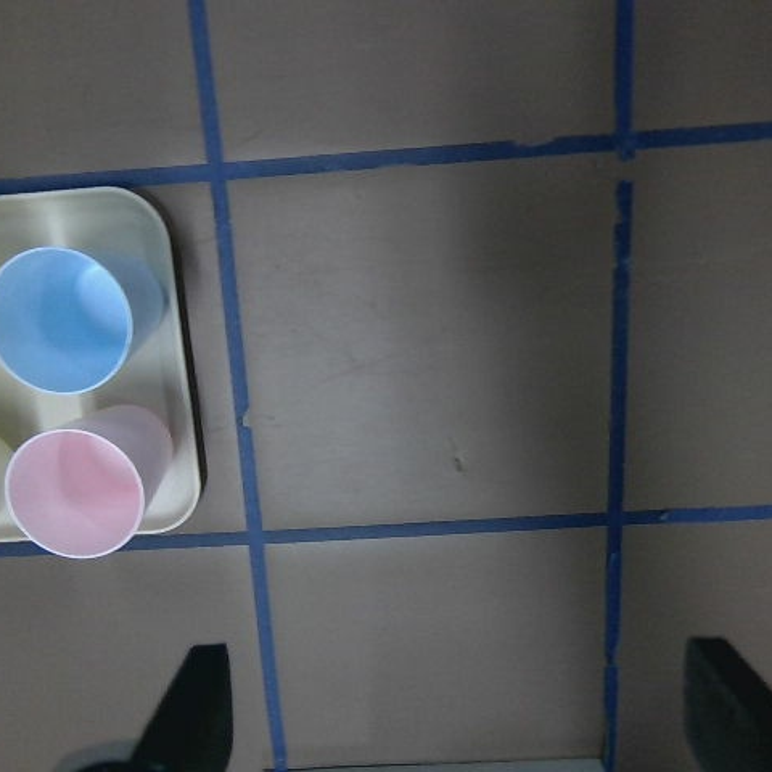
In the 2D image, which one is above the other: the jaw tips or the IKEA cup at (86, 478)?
the IKEA cup at (86, 478)
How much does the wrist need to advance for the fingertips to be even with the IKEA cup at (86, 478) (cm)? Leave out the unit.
27.4
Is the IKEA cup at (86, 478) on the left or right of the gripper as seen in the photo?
left
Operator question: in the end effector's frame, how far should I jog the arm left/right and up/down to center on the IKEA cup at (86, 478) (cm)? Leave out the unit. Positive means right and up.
(-19.3, -2.4)
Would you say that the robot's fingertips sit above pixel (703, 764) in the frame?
yes
